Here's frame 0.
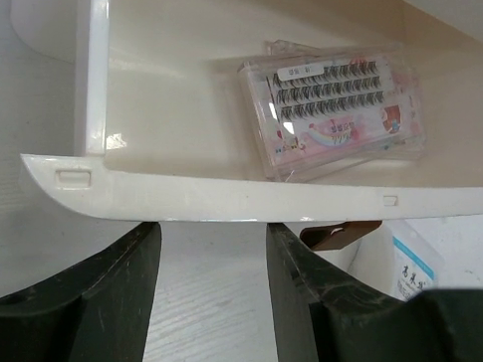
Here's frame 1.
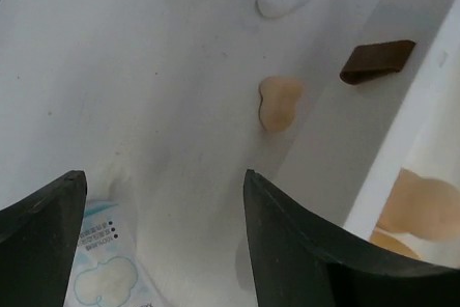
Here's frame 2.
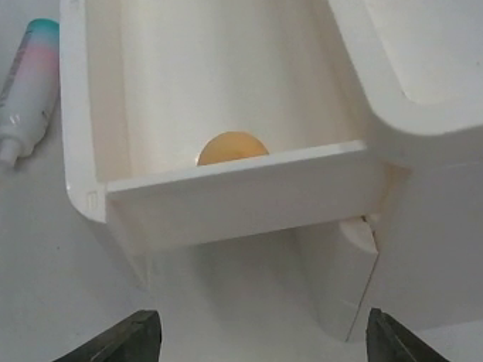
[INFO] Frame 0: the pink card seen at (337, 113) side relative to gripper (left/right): Right.
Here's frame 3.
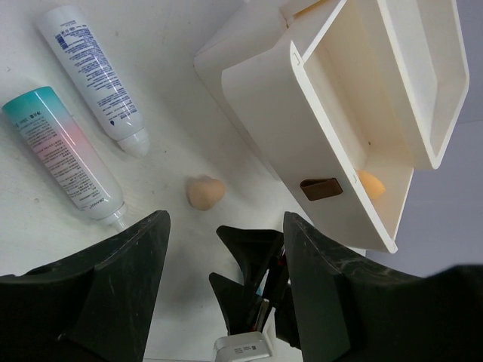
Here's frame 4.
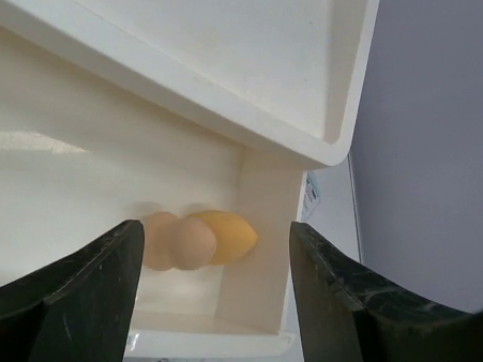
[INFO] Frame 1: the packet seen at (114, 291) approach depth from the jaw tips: 18 mm.
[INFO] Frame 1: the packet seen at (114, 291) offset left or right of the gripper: 43 mm to the left.
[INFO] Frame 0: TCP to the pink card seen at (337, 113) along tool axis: 92 mm.
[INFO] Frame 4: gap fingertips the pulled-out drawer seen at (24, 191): 143 mm.
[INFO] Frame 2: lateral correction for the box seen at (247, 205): Left.
